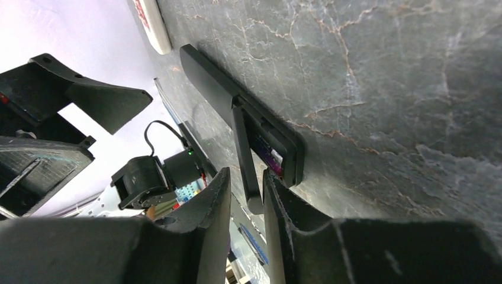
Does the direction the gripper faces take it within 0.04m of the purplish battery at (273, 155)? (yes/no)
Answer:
yes
